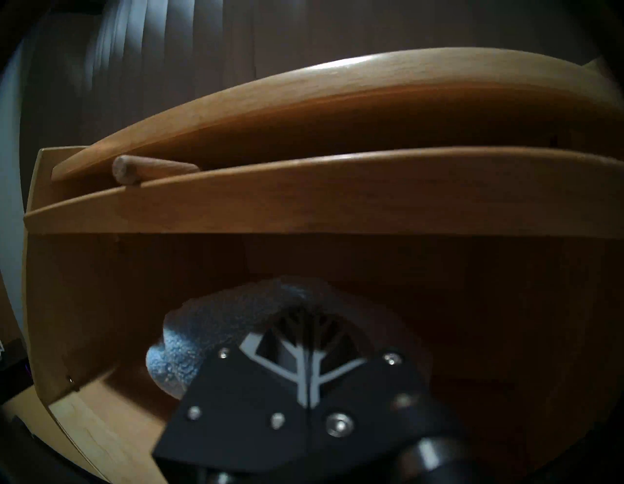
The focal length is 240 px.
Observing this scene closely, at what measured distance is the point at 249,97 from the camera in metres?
0.083

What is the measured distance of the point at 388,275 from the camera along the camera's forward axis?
36.4 centimetres

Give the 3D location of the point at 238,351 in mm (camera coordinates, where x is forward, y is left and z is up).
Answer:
(75, 23, -36)

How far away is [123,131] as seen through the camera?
11.3 centimetres

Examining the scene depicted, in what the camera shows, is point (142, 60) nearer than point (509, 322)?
No

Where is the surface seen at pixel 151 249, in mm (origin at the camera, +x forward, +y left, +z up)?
(270, 189, -12)

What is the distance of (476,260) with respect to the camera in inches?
11.43

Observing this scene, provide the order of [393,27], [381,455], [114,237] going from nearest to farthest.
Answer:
[381,455] < [114,237] < [393,27]

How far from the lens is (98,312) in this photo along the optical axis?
206 millimetres

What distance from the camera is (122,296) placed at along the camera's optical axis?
0.765 ft

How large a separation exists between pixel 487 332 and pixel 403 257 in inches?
6.24

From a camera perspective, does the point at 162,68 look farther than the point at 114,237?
Yes

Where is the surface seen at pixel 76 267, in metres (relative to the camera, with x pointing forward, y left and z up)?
(0.188, 0.221, -0.027)

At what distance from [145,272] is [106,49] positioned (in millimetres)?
2180

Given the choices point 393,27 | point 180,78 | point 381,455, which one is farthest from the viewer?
point 180,78

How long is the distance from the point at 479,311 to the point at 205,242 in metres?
0.378

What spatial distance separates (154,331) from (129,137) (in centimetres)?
24.4

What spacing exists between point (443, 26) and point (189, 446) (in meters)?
1.052

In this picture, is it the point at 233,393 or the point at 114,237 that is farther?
the point at 114,237

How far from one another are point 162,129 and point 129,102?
171.1cm

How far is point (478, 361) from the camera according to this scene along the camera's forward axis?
7.46 inches

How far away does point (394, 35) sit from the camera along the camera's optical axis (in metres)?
0.694

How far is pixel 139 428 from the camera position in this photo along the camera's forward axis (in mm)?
147
